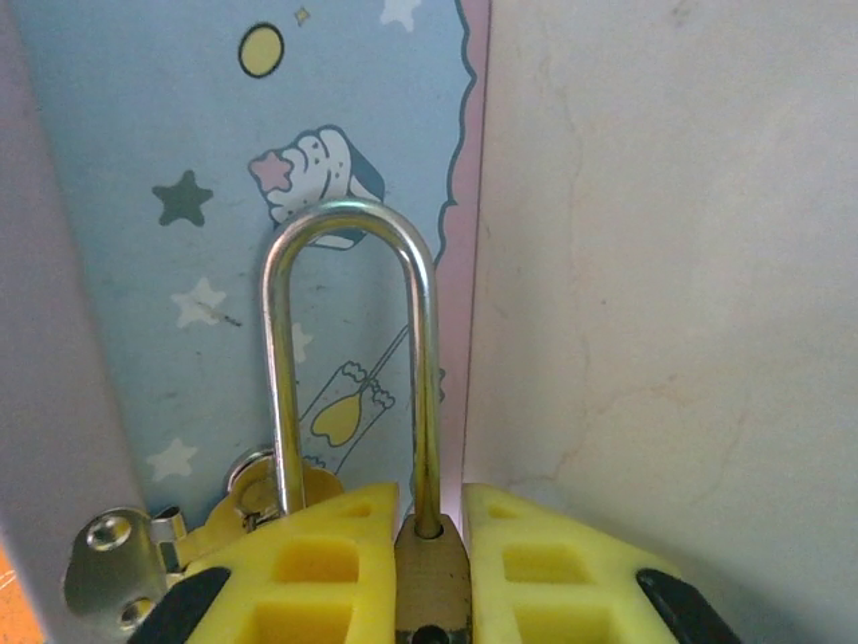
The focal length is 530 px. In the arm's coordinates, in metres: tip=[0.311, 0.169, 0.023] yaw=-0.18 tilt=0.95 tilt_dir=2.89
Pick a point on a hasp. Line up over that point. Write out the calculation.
Hasp: at (114, 557)
Where the gripper would land: (504, 474)
Offset right in the picture ~ -0.012 m
Offset up in the picture ~ 0.007 m (measured parallel to the ground, though from here the point appears below the landing spot)
Picture right, in the arm's axes = (cos(yaw), sin(yaw)) = (cos(-0.18), sin(-0.18)) = (0.984, -0.179)
Picture up, in the arm's axes = (-sin(yaw), cos(yaw)) = (0.179, 0.984)
Move = offset right * picture right + offset up * picture up = -0.012 * (0.984, -0.179) + 0.007 * (0.179, 0.984) = (-0.011, 0.009) m
Target = tip + move = (0.311, 0.169) + (-0.011, 0.009) = (0.300, 0.178) m
Distance to move = sqrt((-0.011)**2 + 0.009**2) = 0.014 m
Lined up already (within 0.02 m)? 0.014 < 0.02, so yes
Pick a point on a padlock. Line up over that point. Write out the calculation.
Padlock: at (431, 582)
Where the gripper would land: (504, 474)
Offset right in the picture ~ 0.017 m (measured parallel to the ground, though from here the point appears left of the landing spot)
Offset up in the picture ~ 0.007 m (measured parallel to the ground, though from here the point appears below the landing spot)
Picture right, in the arm's axes = (cos(yaw), sin(yaw)) = (cos(-0.18), sin(-0.18)) = (0.984, -0.179)
Picture up, in the arm's axes = (-sin(yaw), cos(yaw)) = (0.179, 0.984)
Move = offset right * picture right + offset up * picture up = 0.017 * (0.984, -0.179) + 0.007 * (0.179, 0.984) = (0.018, 0.004) m
Target = tip + move = (0.311, 0.169) + (0.018, 0.004) = (0.329, 0.173) m
Distance to move = sqrt(0.018**2 + 0.004**2) = 0.018 m
Lined up already (within 0.02 m)? 0.018 < 0.02, so yes
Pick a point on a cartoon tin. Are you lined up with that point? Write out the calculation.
Cartoon tin: at (161, 161)
Where the gripper would land: (504, 474)
Offset right in the picture ~ -0.013 m
Offset up in the picture ~ 0.061 m
Picture right, in the arm's axes = (cos(yaw), sin(yaw)) = (cos(-0.18), sin(-0.18)) = (0.984, -0.179)
Picture up, in the arm's axes = (-sin(yaw), cos(yaw)) = (0.179, 0.984)
Move = offset right * picture right + offset up * picture up = -0.013 * (0.984, -0.179) + 0.061 * (0.179, 0.984) = (-0.002, 0.062) m
Target = tip + move = (0.311, 0.169) + (-0.002, 0.062) = (0.309, 0.231) m
Distance to move = sqrt((-0.002)**2 + 0.062**2) = 0.062 m
Lined up (within 0.02 m)? 0.062 >= 0.02, so no
